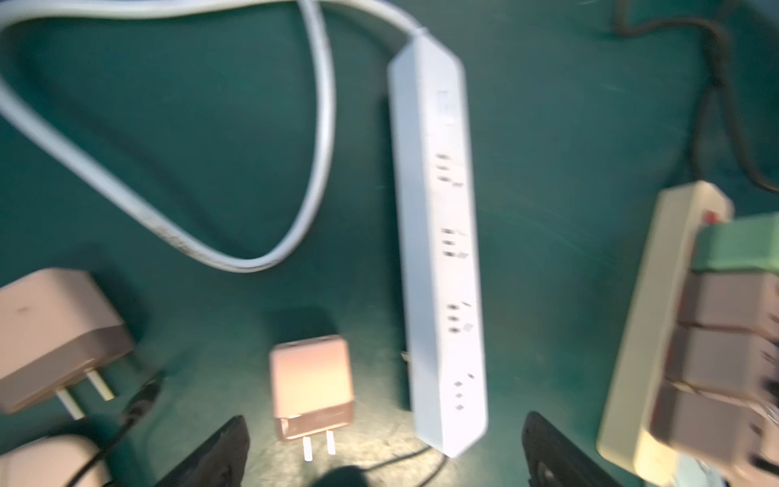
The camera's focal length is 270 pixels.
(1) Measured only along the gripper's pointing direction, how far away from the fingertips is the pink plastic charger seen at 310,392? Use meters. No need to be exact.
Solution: Looks like 0.04m.
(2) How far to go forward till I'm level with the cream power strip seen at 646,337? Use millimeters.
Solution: Roughly 116mm.
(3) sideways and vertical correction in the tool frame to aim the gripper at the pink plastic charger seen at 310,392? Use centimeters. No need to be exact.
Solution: The alignment correction needed for the pink plastic charger seen at 310,392 in the gripper frame is 4cm left and 3cm down.
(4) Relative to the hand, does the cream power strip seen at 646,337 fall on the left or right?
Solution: For the cream power strip seen at 646,337, it's right.
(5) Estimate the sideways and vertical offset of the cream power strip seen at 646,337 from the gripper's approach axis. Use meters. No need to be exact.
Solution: Aligning the claw with the cream power strip seen at 646,337 in the end effector's frame takes 0.22m right and 0.07m down.
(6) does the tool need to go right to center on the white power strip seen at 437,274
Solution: Yes
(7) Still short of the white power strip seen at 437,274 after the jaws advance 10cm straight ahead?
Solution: No
